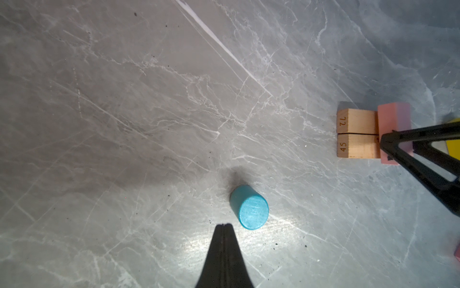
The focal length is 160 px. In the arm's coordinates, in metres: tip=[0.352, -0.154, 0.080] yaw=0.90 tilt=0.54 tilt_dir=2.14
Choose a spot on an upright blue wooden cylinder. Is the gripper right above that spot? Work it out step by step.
Upright blue wooden cylinder: at (250, 208)
Going straight down, the gripper lands at: (209, 199)
Offset right in the image ≈ 0.030 m
Offset up in the image ≈ -0.001 m
Image right, in the arm's axes = (cos(yaw), sin(yaw)) = (cos(0.90), sin(0.90)) = (0.622, 0.783)
Image up, in the arm's axes = (-sin(yaw), cos(yaw)) = (-0.783, 0.622)
Move = offset right × image right + offset up × image up = 0.030 × (0.622, 0.783) + (-0.001) × (-0.783, 0.622) = (0.019, 0.023) m
New position = tip + move = (0.352, -0.154) + (0.019, 0.023) = (0.371, -0.131) m
Length of the move = √(0.019² + 0.023²) = 0.030 m
Lined up (within 0.02 m)? 0.030 ≥ 0.02, so no
